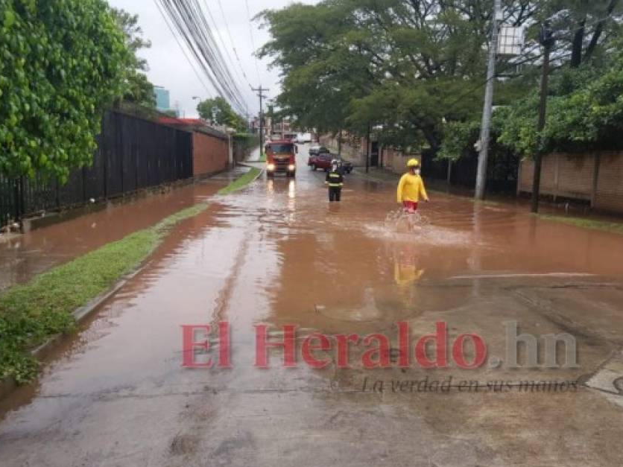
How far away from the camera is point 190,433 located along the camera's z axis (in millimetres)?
3621

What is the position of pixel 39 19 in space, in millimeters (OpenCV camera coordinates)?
(-2172, -1706, 4417)

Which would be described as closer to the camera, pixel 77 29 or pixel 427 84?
pixel 77 29

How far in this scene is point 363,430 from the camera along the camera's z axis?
3637mm

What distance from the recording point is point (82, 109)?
518 centimetres

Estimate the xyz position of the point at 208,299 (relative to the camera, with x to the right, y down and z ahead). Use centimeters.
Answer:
(-128, 82, 688)

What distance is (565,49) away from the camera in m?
27.1

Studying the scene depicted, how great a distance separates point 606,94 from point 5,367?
1536 centimetres

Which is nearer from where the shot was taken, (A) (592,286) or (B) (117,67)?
(B) (117,67)

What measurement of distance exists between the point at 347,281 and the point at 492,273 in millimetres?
2379

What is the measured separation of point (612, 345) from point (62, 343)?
17.1 feet

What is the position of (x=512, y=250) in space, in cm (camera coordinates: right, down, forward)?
(393, 33, 1082)

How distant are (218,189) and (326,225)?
42.2 ft

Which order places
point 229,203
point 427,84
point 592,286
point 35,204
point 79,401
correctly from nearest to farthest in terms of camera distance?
point 79,401 < point 592,286 < point 35,204 < point 229,203 < point 427,84

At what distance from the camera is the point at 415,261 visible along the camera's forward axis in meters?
9.60

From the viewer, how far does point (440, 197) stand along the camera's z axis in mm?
24216

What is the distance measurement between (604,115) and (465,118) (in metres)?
13.1

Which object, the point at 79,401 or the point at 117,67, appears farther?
the point at 117,67

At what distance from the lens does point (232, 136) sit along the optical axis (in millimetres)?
53606

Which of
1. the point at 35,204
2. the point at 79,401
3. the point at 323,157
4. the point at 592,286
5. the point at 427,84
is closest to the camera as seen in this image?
the point at 79,401

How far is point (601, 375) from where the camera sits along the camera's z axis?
15.1 ft

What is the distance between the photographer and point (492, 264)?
30.8 ft

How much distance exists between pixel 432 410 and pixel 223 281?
14.7 ft
